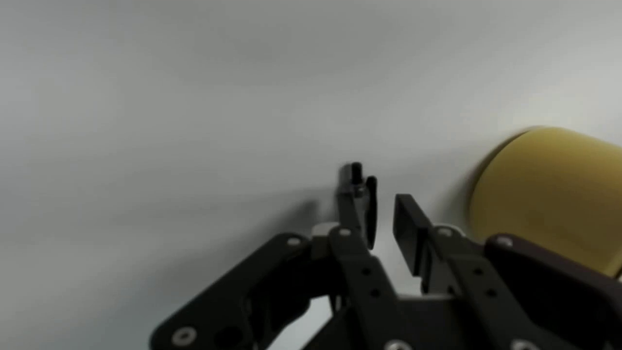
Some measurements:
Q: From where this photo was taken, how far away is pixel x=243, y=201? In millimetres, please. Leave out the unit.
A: 167
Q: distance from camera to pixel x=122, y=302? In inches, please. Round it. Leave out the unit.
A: 7
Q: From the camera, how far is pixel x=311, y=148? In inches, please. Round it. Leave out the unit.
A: 7
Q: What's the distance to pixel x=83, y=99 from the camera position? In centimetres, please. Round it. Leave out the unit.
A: 12
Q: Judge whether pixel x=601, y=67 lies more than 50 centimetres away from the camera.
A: Nope.
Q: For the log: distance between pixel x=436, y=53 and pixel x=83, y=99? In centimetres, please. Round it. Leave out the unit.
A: 15
